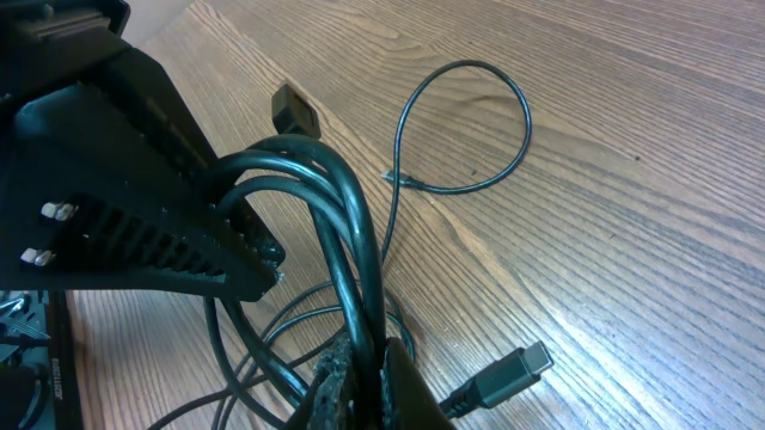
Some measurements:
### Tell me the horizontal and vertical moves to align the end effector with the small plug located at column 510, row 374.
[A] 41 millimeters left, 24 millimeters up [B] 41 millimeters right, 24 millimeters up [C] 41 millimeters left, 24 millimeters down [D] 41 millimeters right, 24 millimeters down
[D] 41 millimeters right, 24 millimeters down

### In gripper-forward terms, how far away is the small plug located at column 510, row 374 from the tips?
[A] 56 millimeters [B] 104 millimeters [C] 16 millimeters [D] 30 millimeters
[C] 16 millimeters

